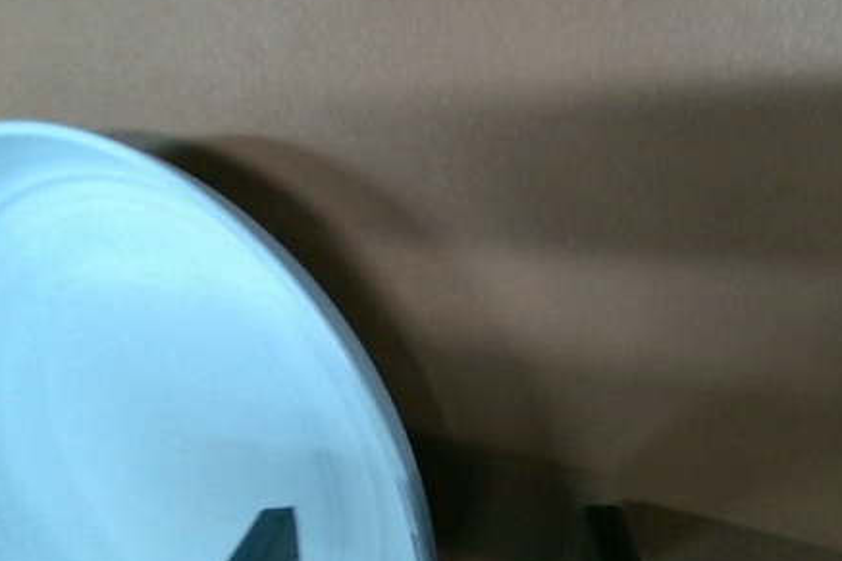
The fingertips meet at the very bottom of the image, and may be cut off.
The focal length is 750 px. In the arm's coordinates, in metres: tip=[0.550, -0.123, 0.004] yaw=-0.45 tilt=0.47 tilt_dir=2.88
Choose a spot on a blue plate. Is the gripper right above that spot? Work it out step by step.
Blue plate: at (99, 401)
Spot straight below the gripper: (439, 538)
Error right in the picture: about -0.113 m
Error up in the picture: about 0.012 m
Picture right, in the arm's axes = (cos(yaw), sin(yaw)) = (cos(-0.45), sin(-0.45)) = (0.900, -0.435)
Picture up, in the arm's axes = (-sin(yaw), cos(yaw)) = (0.435, 0.900)
Move = error right * picture right + error up * picture up = -0.113 * (0.900, -0.435) + 0.012 * (0.435, 0.900) = (-0.096, 0.060) m
Target = tip + move = (0.550, -0.123) + (-0.096, 0.060) = (0.454, -0.063) m
Length of the move = sqrt((-0.096)^2 + 0.060^2) = 0.113 m
Lined up (within 0.02 m)? 0.113 >= 0.02, so no
